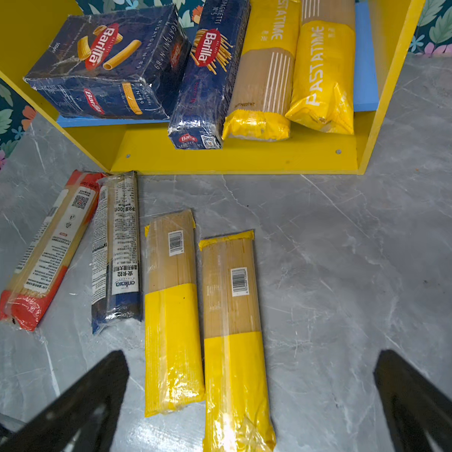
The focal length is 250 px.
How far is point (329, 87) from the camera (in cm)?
26.6
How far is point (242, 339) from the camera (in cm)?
33.5
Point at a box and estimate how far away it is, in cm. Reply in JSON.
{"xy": [109, 69], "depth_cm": 33.3}
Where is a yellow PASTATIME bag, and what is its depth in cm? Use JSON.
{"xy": [257, 119], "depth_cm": 28.7}
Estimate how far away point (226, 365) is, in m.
0.323
